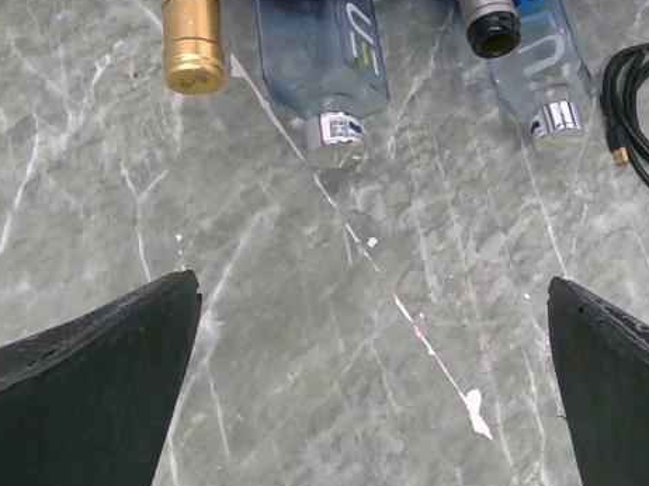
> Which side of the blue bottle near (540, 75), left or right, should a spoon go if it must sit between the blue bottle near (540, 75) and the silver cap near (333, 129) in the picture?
Left
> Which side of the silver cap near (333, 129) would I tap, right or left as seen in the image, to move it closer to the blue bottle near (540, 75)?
Left
